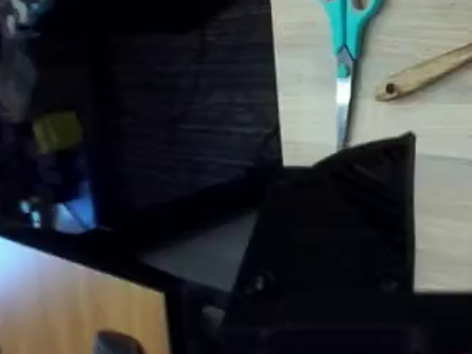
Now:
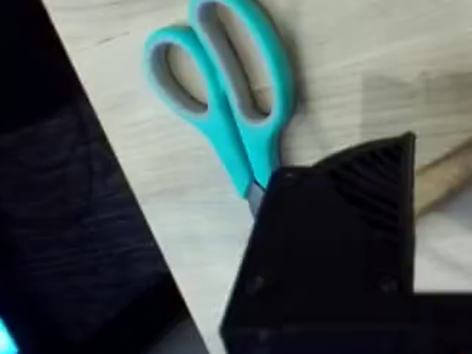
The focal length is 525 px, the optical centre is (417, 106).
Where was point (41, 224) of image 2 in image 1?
[144, 118]
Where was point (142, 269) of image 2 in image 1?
[208, 180]
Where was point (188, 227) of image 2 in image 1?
[298, 70]
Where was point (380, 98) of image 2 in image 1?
[425, 14]
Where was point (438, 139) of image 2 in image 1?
[447, 42]
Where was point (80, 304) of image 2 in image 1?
[150, 194]
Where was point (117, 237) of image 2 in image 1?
[198, 147]
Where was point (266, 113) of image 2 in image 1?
[363, 8]
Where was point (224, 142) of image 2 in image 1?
[336, 19]
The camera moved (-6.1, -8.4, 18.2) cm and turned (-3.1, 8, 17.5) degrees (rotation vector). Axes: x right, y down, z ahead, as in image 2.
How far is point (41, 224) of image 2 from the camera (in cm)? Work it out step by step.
In image 1: (144, 118)
Lens distortion: small
Corrected for the turn = (144, 118) rotated by (3.1, -8, -17.5) degrees = (59, 190)
Disparity in y = 190 - 224 = -34 px
Pixels from centre = 190 - 106 = 84 px
Depth = (focal length * move down - pixels from centre * move ahead) / disparity = (525 * (-8.4) - 84 * 18.2) / (-34) = (-4410 - 1528.8) / (-34) = -5938.8 / (-34) = 174.7 cm
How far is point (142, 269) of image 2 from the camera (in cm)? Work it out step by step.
In image 1: (208, 180)
Lens distortion: small
Corrected for the turn = (208, 180) rotated by (3.1, -8, -17.5) degrees = (152, 230)
Disparity in y = 230 - 269 = -39 px
Pixels from centre = 230 - 106 = 124 px
Depth = (focal length * move down - pixels from centre * move ahead) / disparity = (525 * (-8.4) - 124 * 18.2) / (-39) = (-4410 - 2256.8) / (-39) = -6666.8 / (-39) = 170.9 cm
